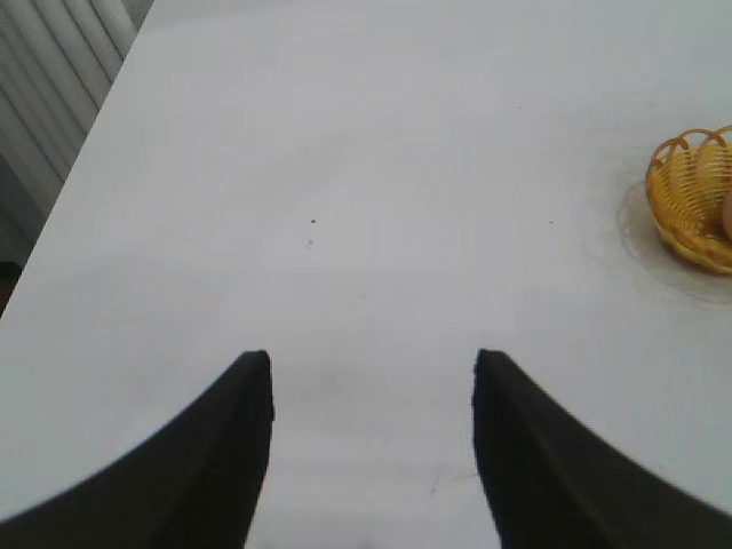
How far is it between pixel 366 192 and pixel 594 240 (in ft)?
0.54

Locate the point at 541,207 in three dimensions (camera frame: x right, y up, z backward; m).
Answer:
(0.121, 0.037, -0.428)

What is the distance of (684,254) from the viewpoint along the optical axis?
378 mm

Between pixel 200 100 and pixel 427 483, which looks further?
pixel 200 100

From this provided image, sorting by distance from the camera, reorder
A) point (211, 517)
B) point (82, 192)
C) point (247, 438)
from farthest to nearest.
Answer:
point (82, 192) > point (247, 438) > point (211, 517)

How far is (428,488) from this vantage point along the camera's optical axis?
316 mm

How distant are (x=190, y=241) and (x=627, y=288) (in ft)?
0.97

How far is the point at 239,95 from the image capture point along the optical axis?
50.9 cm

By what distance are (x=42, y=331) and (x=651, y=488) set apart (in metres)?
0.39

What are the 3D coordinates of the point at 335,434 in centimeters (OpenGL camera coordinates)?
(-2.1, -9.9, -33.4)

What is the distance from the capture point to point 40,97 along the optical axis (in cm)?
77.6

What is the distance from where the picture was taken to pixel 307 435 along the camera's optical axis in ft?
1.10

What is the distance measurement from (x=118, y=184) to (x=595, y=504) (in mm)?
449

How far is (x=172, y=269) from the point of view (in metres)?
0.40

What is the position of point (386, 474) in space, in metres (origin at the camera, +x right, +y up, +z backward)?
(0.007, -0.116, -0.321)

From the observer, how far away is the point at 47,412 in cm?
34.6

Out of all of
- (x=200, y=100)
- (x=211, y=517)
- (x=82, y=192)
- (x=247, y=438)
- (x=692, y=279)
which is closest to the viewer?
(x=211, y=517)

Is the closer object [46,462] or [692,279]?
[46,462]

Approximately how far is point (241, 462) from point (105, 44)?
74.6cm

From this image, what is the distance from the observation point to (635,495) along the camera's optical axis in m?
0.07

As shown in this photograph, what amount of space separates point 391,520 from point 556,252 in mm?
206

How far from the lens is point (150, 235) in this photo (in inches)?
16.58
